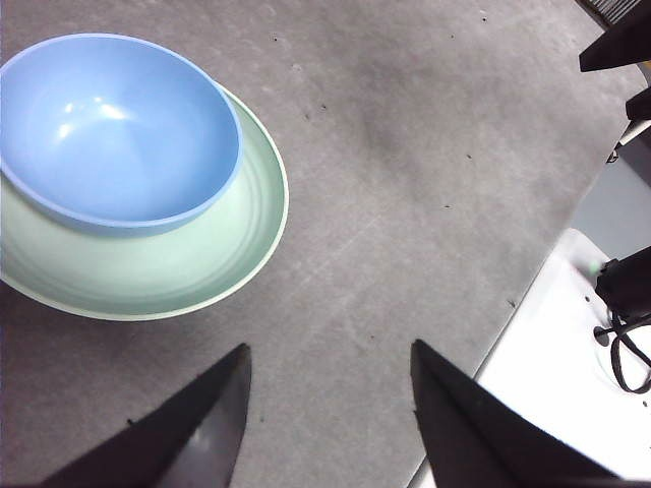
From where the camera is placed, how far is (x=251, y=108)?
38.7 centimetres

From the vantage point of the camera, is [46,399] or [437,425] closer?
[437,425]

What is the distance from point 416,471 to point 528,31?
0.62m

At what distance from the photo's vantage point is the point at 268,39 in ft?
1.41

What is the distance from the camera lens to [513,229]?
464mm

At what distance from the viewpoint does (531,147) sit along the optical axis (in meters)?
0.54

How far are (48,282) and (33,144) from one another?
0.256ft

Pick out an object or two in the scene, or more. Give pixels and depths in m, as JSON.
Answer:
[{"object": "bowl", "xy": [113, 126], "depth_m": 0.300}, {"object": "plate", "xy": [174, 268], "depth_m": 0.286}]

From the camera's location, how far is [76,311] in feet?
0.76

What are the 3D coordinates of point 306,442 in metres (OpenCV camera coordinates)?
(-0.017, 0.125, 0.291)

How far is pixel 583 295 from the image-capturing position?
18.39 inches

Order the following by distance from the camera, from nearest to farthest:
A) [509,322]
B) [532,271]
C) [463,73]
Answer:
[509,322], [532,271], [463,73]

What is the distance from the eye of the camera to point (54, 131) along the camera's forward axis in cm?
27.4

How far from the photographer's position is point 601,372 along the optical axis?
0.43 m

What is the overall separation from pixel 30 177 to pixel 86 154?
36mm

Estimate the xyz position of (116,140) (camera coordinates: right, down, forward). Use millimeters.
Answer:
(-139, -67, 298)

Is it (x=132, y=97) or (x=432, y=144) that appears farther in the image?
(x=432, y=144)

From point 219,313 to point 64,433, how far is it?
0.345 ft
